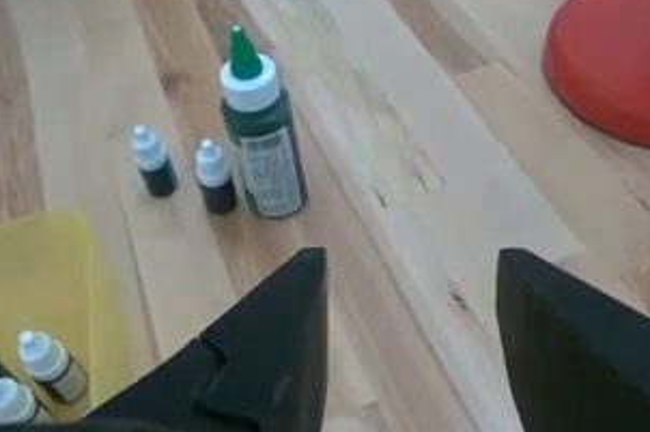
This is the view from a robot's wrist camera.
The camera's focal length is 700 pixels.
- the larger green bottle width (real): 32 mm
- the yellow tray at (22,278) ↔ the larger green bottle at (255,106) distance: 138 mm
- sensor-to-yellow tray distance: 333 mm
